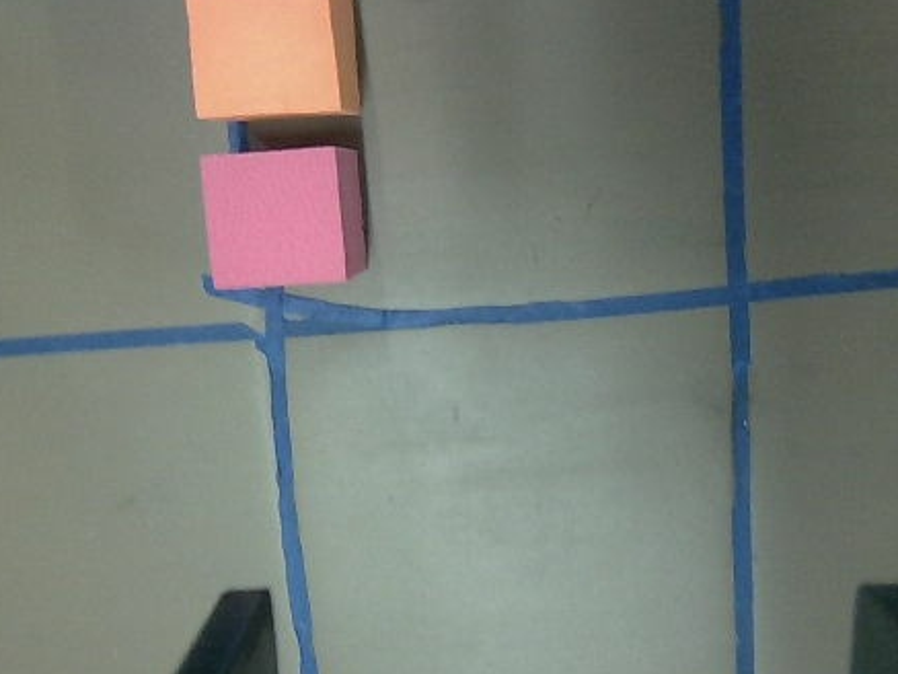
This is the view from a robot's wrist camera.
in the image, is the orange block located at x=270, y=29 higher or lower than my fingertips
higher
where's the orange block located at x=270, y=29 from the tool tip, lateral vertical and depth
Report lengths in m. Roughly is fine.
left: 0.12 m, up: 0.13 m, forward: 0.29 m
